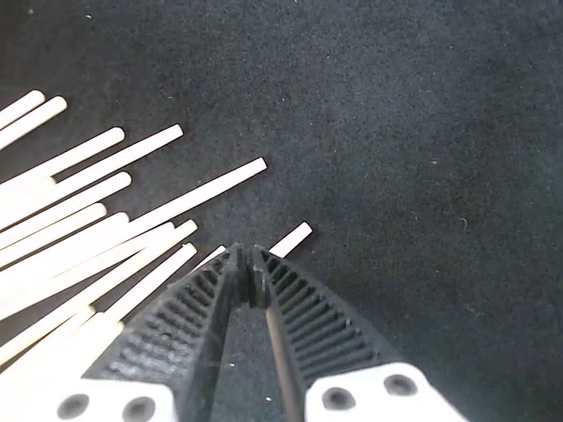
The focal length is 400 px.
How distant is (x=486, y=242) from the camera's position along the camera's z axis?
146 millimetres

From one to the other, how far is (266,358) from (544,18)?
0.552ft

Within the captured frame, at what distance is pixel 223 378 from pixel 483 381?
3.61 inches

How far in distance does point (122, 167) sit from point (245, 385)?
97 mm

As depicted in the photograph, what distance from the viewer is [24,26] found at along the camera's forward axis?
17.5 cm

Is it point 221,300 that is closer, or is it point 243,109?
point 221,300

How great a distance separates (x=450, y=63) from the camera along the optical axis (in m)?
0.156

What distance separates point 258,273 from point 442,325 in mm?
73

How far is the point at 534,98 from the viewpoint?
0.151 metres

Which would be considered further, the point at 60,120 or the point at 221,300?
the point at 60,120

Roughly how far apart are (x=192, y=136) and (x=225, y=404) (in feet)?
0.337

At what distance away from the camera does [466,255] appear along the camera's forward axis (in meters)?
0.146

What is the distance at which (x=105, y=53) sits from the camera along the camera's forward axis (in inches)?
6.70

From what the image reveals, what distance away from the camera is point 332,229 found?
152mm

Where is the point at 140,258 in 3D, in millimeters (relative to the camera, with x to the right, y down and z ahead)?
(-53, 21, 156)

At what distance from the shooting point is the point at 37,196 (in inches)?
6.34

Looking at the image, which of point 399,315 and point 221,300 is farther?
point 399,315

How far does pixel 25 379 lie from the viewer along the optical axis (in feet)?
0.500

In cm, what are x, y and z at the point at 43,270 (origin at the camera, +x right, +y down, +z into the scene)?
(-9.2, 2.6, 15.8)

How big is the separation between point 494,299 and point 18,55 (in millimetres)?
216

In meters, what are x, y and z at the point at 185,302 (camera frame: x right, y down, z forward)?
(-0.023, 0.025, 0.102)
